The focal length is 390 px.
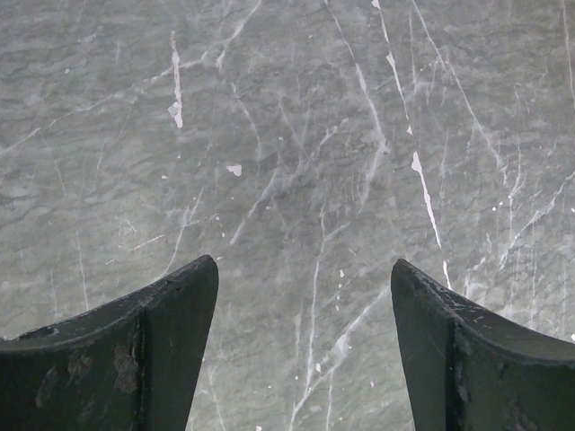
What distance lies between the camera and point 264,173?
36.5cm

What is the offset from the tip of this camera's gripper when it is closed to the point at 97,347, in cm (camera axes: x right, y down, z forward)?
(-4.0, 0.5, -7.7)

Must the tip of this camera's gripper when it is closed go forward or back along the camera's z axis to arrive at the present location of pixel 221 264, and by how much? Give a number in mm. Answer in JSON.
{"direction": "forward", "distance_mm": 192}

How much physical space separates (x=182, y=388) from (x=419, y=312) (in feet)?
0.234

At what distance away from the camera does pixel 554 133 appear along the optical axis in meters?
0.406

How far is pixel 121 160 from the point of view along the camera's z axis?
357 millimetres

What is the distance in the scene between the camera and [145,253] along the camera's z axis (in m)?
0.338

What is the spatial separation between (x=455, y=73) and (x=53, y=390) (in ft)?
1.492

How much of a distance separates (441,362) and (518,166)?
38.2 centimetres

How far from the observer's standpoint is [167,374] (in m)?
0.103

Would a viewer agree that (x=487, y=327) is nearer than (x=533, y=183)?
Yes

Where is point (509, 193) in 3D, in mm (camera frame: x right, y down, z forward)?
(230, -23, 383)

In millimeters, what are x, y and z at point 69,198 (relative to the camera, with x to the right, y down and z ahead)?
(-185, -14, 344)

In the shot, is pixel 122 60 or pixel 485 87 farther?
pixel 485 87

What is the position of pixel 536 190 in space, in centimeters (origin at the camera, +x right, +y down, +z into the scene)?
(26.3, -2.6, 38.7)

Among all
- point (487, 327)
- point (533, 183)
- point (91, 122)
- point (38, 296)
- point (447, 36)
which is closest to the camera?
point (487, 327)

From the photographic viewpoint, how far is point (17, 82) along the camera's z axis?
36.6cm

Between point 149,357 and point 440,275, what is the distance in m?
0.318

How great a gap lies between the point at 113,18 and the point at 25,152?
0.506 feet

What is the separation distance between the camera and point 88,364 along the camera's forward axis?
69 mm

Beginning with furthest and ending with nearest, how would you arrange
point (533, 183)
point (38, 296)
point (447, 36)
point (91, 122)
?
point (447, 36) → point (533, 183) → point (91, 122) → point (38, 296)

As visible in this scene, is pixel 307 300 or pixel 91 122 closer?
pixel 307 300

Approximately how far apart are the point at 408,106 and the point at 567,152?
0.616 ft

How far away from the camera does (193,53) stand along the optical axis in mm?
390

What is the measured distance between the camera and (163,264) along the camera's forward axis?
337mm

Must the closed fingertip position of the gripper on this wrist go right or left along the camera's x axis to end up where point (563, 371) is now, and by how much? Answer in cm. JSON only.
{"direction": "right", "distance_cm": 2.7}

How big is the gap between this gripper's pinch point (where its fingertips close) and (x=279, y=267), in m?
0.198
